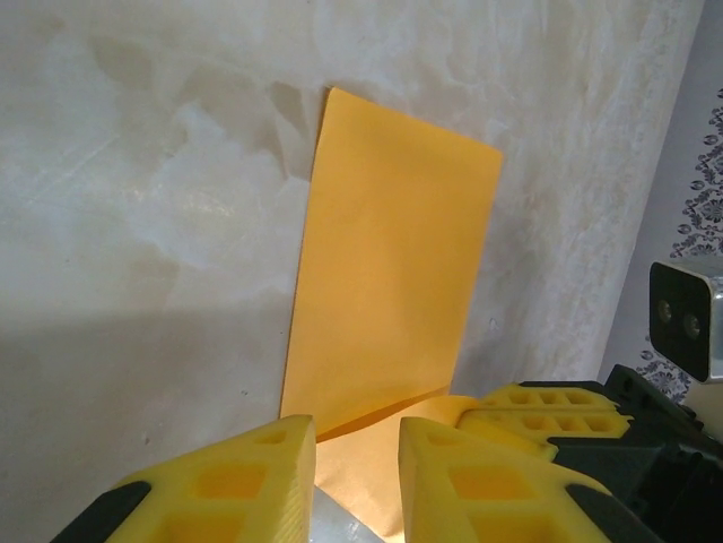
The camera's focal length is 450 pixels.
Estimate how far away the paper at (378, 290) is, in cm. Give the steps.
Physical size ≈ 13.1 cm
Opposite edges: (334, 495), (416, 120)
Apparent size = √((416 - 334)² + (495 - 120)²) = 384 px
Depth = focal length × physical size / apparent size = 450 × 13.1 / 384 = 15.4 cm
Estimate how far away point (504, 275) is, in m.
0.233
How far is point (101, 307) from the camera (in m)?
0.081
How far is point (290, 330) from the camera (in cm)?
12.0
